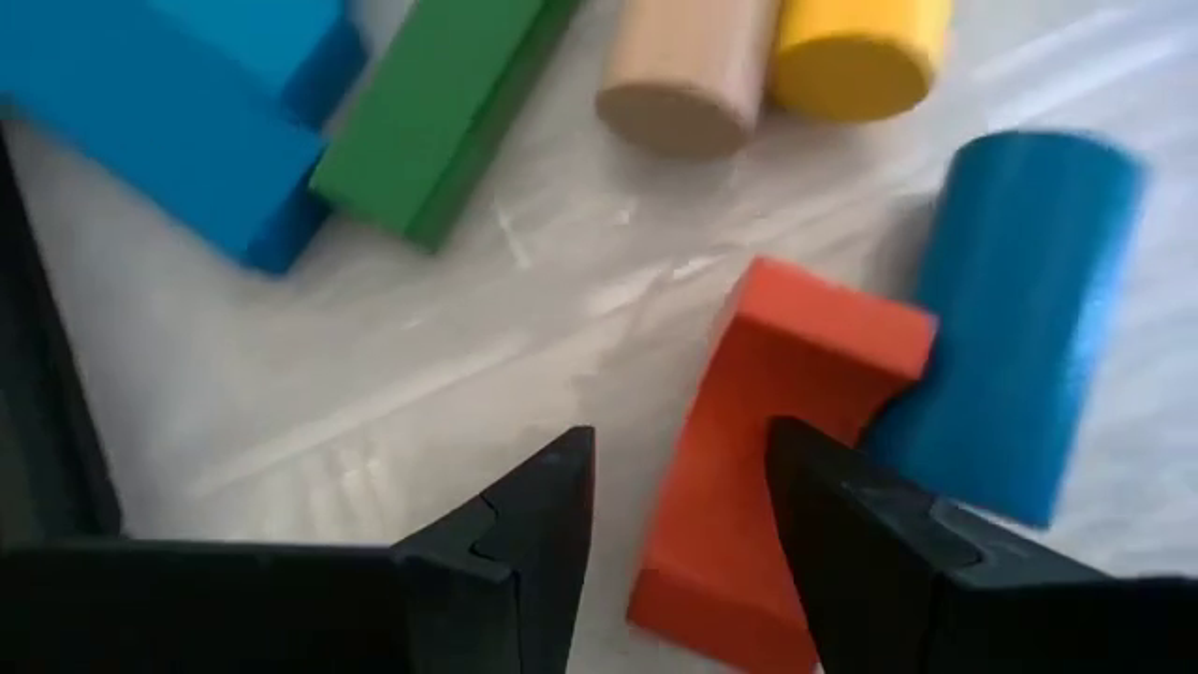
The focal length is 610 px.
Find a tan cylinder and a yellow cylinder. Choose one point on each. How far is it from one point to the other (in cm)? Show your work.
Tan cylinder: pixel (684, 85), depth ≈ 10.7 cm
Yellow cylinder: pixel (852, 45), depth ≈ 10.4 cm
Difference across the image ≈ 3.0 cm
Depth difference = 10.7 - 10.4 = 0.3 cm
Total distance = sqrt(difference across the image^2 + depth difference^2) = sqrt(3.0^2 + 0.3^2) = 3.0 cm
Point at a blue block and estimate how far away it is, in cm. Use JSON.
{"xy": [169, 113], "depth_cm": 12.1}
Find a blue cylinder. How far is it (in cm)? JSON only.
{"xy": [1013, 321], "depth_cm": 9.7}
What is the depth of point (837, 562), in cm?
7.7
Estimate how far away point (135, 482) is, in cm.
13.3
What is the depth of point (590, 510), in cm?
9.3
